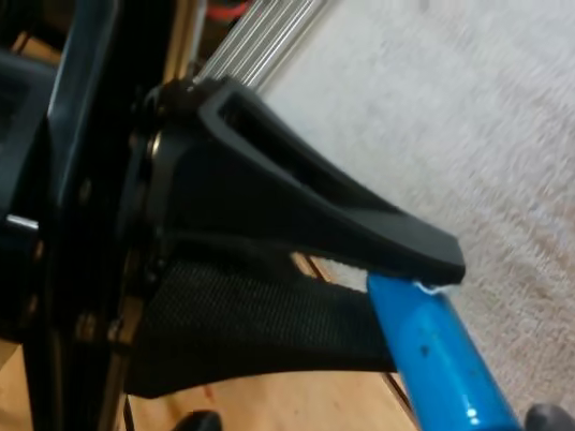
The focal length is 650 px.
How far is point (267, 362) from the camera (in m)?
0.167
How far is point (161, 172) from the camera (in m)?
0.139
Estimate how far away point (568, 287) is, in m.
0.389
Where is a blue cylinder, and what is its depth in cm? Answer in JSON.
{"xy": [470, 426], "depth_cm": 12.7}
